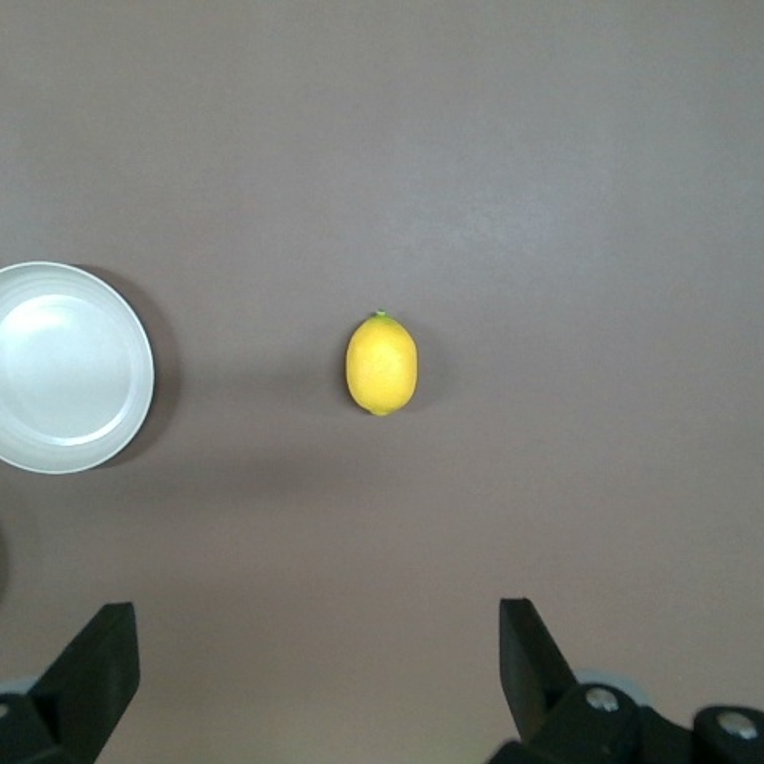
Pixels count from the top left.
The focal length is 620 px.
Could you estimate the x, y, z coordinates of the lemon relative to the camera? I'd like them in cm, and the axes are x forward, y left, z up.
52.4, -1.9, 3.0
